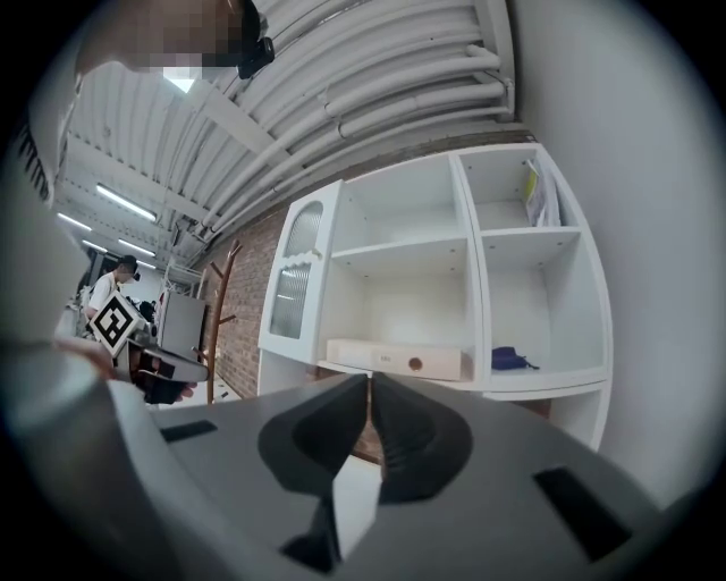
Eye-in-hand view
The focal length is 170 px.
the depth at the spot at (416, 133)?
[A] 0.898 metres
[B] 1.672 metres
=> A
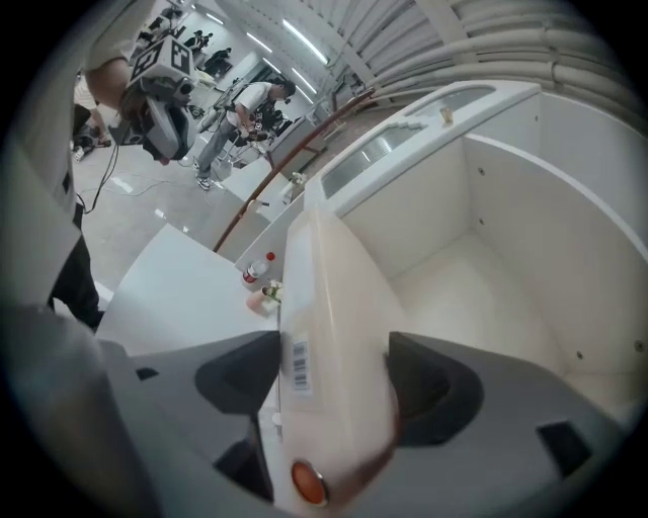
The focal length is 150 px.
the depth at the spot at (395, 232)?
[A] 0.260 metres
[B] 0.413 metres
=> A
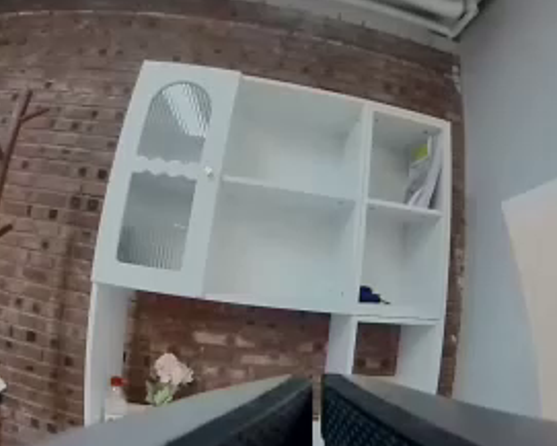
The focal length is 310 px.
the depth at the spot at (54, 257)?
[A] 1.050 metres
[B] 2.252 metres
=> A
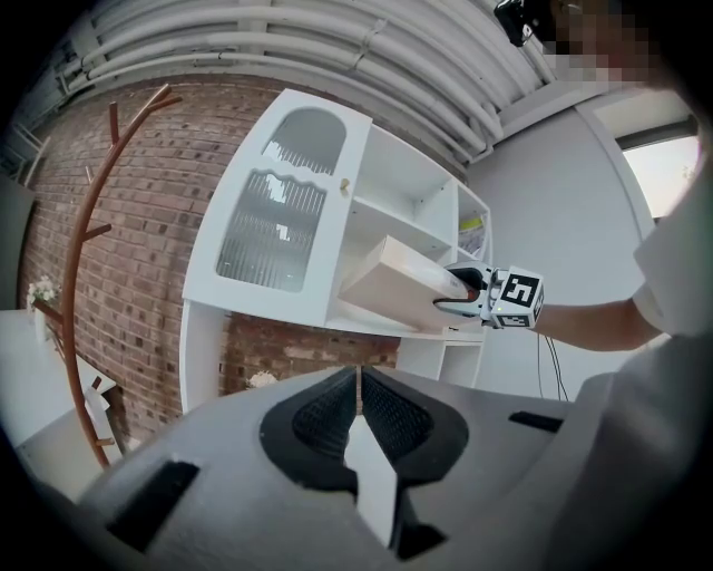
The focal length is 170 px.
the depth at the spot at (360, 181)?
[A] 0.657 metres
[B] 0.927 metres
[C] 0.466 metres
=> A
